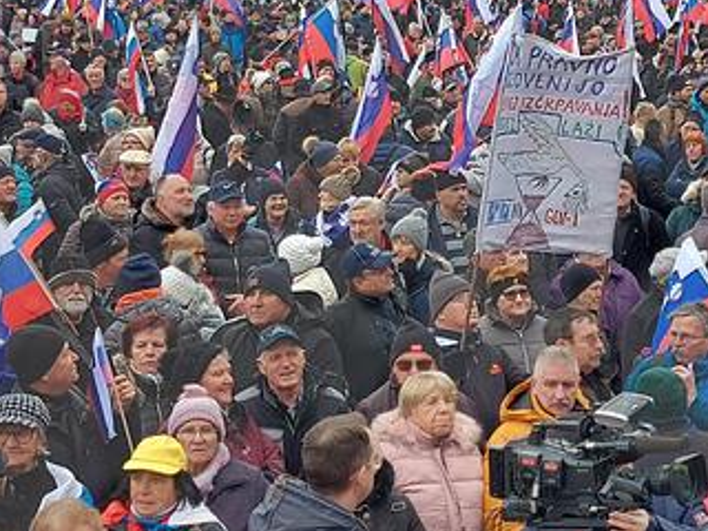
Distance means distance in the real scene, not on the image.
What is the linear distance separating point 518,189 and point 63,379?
93.3 inches

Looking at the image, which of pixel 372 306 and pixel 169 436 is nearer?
pixel 169 436

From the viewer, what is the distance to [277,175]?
14.3 metres

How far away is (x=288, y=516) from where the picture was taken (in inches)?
236

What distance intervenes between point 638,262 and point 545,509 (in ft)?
24.4

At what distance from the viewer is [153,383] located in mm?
8415

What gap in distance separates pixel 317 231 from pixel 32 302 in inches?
136

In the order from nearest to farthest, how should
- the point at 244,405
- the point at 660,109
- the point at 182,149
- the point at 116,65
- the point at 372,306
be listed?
the point at 244,405
the point at 372,306
the point at 182,149
the point at 660,109
the point at 116,65

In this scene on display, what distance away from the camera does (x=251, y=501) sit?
715 centimetres

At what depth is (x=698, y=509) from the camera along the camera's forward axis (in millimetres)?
6097

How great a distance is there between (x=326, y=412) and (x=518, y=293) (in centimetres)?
152

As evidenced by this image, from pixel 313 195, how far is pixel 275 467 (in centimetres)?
619

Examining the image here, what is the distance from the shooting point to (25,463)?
691cm

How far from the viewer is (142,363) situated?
8496 millimetres

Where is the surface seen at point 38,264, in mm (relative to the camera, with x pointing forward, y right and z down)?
(11032, -1374, -5)

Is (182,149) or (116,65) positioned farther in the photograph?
(116,65)

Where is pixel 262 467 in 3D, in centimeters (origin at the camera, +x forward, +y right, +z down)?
(789, -29, 63)

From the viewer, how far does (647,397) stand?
6273 mm

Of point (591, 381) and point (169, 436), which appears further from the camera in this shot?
point (591, 381)

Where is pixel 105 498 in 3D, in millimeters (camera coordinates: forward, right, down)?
(7360, -724, 680)

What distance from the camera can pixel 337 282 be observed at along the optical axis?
35.5 feet

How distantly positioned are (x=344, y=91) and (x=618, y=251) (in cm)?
667

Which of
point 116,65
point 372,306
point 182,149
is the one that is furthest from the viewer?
point 116,65
